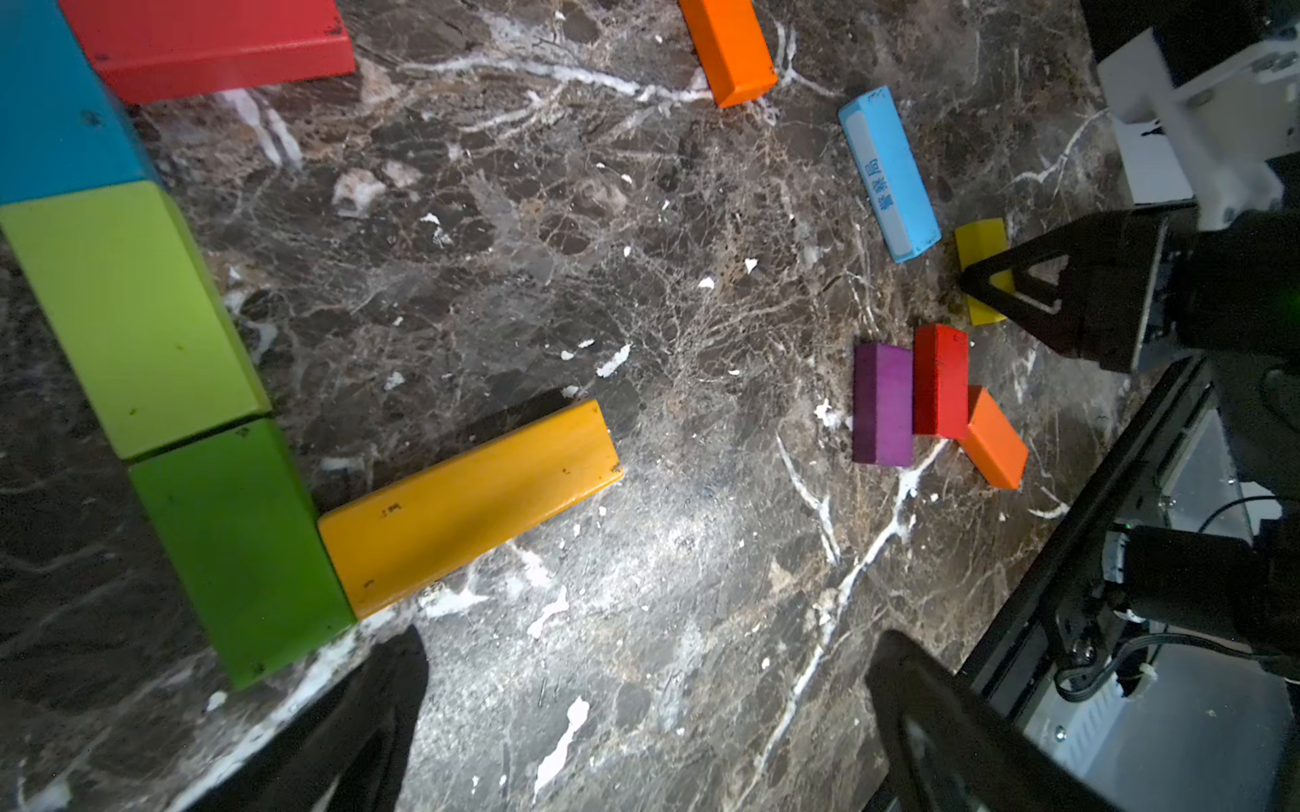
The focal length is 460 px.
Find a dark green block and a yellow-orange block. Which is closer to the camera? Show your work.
Dark green block: at (240, 540), depth: about 11.9 cm
Yellow-orange block: at (470, 502), depth: about 14.3 cm
Depths: 11.9 < 14.3
Closer: dark green block
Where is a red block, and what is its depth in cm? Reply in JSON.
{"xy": [210, 41], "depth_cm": 12.3}
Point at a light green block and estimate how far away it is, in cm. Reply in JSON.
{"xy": [133, 317], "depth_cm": 11.3}
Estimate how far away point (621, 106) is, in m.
0.194
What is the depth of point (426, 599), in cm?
15.0
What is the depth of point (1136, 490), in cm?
36.6
